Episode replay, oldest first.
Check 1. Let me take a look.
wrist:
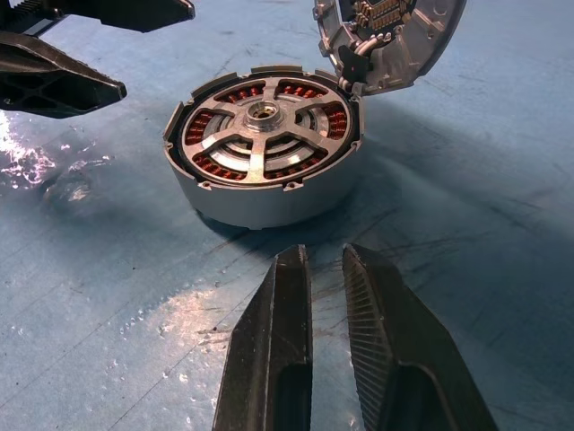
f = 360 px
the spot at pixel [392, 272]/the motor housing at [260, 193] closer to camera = The spot at pixel [392, 272]
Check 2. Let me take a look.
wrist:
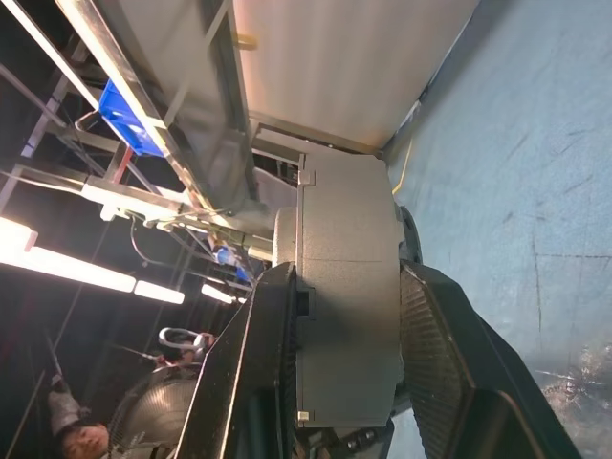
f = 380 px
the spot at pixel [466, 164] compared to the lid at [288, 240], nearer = The lid at [288, 240]
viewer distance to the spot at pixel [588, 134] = 0.28 metres
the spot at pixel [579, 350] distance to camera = 0.22 metres
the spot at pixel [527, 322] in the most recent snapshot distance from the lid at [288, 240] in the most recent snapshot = 0.25 metres
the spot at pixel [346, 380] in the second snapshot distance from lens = 0.09 metres
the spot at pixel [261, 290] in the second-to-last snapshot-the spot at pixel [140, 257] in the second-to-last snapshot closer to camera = The spot at pixel [261, 290] in the second-to-last snapshot
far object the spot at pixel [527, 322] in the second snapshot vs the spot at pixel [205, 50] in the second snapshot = The spot at pixel [205, 50] in the second snapshot
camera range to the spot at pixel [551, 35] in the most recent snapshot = 0.38 metres
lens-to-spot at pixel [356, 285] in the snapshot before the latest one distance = 0.08 metres
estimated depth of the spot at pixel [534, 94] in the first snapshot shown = 0.21 metres
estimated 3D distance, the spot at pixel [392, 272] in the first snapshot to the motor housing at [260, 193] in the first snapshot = 0.07 metres
